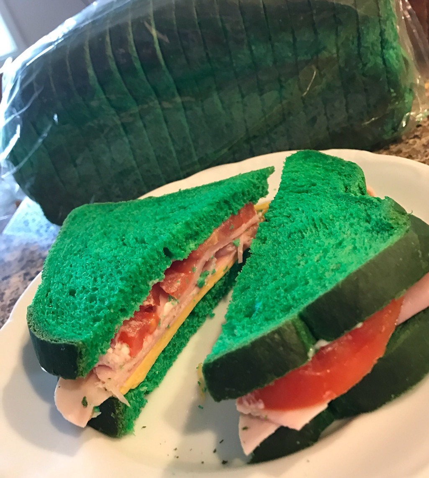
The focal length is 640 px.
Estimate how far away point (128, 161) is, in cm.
31.2
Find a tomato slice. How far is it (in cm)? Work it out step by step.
Location: (333, 366)
Edge pixels: (265, 407), (402, 303)
Apparent span = sqrt((402 - 265)**2 + (407 - 303)**2) = 172 px
Physical span ~ 5.8 cm
Distance from the camera = focal length * physical span / apparent span = 640 * 5.8 / 172 = 21.6 cm
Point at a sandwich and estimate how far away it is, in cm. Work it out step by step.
Location: (135, 292)
Edge pixels: (55, 403), (267, 168)
Apparent span = sqrt((267 - 55)**2 + (403 - 168)**2) = 316 px
Physical span ~ 13.0 cm
Distance from the camera = focal length * physical span / apparent span = 640 * 13.0 / 316 = 26.3 cm
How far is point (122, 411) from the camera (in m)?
0.24
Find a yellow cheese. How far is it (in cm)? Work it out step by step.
Location: (178, 323)
Edge pixels: (123, 393), (268, 202)
Apparent span = sqrt((268 - 123)**2 + (393 - 202)**2) = 240 px
Physical span ~ 9.9 cm
Distance from the camera = focal length * physical span / apparent span = 640 * 9.9 / 240 = 26.4 cm
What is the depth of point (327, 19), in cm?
26.7
